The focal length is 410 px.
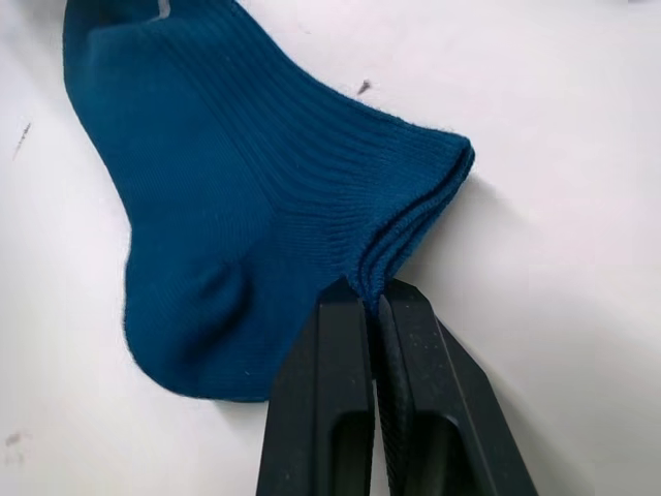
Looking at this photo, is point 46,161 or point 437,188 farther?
point 46,161

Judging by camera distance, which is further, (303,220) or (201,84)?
(201,84)

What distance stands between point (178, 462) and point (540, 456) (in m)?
0.087

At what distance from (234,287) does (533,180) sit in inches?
3.43

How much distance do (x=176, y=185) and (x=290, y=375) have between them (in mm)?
96

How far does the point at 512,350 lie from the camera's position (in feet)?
0.317

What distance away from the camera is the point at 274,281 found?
109 millimetres

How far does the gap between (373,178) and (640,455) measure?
8.6 cm

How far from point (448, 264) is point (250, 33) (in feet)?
0.384

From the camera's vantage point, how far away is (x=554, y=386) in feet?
0.303

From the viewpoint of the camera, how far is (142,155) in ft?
0.485

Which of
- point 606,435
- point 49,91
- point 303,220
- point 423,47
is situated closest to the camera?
point 606,435

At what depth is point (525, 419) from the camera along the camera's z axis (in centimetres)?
9.1

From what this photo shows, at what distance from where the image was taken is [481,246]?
10.5 centimetres

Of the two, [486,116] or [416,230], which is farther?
[486,116]

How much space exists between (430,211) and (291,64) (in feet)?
0.266

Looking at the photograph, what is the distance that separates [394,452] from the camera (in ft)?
0.220

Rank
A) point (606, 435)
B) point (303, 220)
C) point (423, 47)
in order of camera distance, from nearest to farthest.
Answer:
point (606, 435), point (303, 220), point (423, 47)

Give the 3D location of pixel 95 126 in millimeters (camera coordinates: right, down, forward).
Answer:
(-94, -49, 160)

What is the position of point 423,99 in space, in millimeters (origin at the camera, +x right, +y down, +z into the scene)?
(30, -48, 130)

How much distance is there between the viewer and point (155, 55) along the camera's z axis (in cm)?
16.2

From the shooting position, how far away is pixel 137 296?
118 mm

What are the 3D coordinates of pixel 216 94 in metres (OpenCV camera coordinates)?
(-0.042, -0.057, 0.148)
